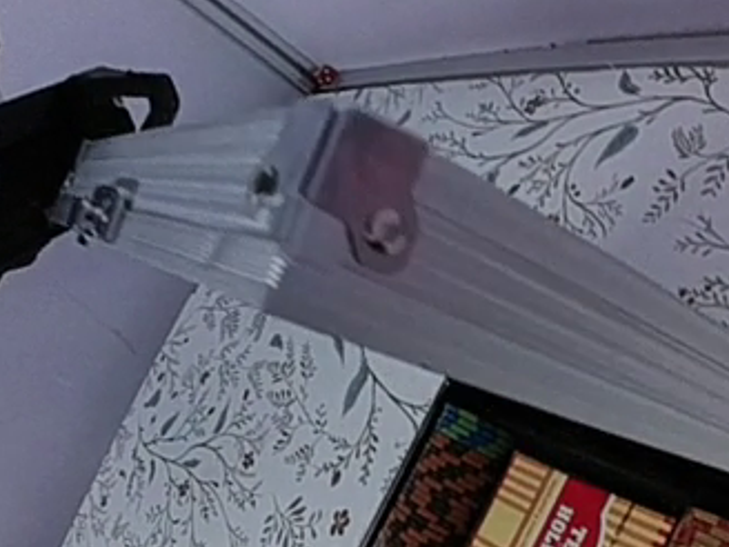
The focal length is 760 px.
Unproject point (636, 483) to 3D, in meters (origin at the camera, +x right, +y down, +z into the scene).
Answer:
(0.105, 0.082, 0.274)

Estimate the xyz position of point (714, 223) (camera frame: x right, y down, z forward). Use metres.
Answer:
(0.166, -0.025, 0.334)

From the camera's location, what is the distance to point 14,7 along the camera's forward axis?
27.09 inches

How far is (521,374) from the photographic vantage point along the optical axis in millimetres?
122

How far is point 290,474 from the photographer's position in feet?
1.609

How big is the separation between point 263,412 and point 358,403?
109mm

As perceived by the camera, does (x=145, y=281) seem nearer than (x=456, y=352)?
No

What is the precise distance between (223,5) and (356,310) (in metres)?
0.749

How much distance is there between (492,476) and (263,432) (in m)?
0.249

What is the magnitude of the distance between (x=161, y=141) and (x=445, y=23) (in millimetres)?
473

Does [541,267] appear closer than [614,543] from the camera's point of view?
Yes

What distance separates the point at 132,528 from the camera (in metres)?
0.629

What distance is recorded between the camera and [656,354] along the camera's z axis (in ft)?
0.470

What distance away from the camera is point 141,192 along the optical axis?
16.7 centimetres

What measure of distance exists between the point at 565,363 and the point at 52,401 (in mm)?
757

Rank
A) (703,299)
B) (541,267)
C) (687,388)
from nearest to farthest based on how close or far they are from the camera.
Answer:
(541,267) → (687,388) → (703,299)

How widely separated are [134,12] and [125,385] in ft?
1.333

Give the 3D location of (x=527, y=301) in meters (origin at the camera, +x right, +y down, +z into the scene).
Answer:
(0.026, 0.004, 0.121)

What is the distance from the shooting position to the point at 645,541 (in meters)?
0.257

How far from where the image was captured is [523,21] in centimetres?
52.7

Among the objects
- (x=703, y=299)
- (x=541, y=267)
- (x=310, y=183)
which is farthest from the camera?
(x=703, y=299)

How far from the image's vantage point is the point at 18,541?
2.522 feet
